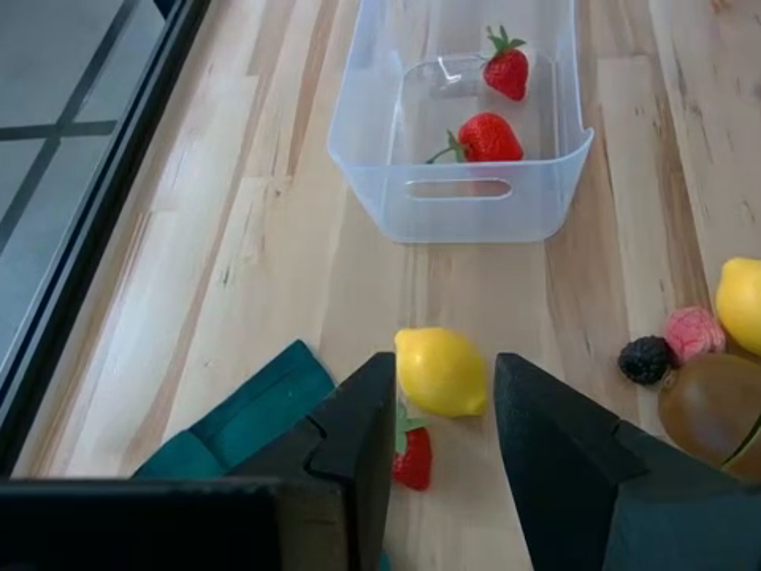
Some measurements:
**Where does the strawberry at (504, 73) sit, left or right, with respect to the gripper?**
right

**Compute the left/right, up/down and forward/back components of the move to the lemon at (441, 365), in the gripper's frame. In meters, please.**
right by 0.006 m; down by 0.070 m; forward by 0.136 m

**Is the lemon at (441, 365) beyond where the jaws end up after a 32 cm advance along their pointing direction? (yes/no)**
no

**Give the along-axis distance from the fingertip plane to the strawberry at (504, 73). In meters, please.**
0.299 m

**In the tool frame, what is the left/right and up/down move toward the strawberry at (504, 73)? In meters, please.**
right by 0.058 m; up by 0.076 m

